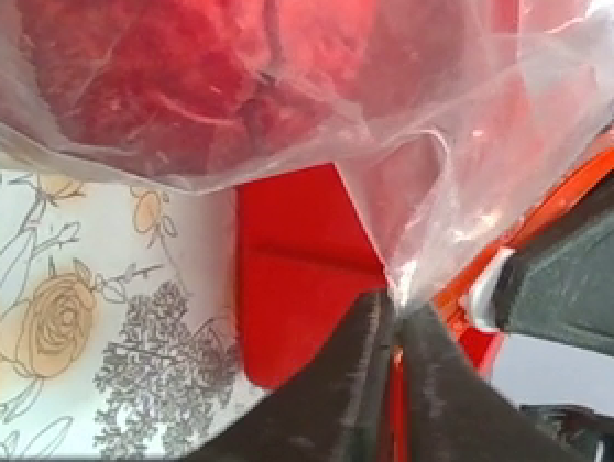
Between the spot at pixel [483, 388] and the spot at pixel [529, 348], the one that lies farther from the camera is the spot at pixel [529, 348].
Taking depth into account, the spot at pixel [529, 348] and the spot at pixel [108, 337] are 65.6 centimeters apart.
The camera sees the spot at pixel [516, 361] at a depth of 84.0 centimeters.
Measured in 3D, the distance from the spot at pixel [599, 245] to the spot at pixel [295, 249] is 13.3 centimeters.
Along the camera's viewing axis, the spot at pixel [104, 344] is 23.8 centimeters out.
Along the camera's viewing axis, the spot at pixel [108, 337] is 23.9 centimeters out.
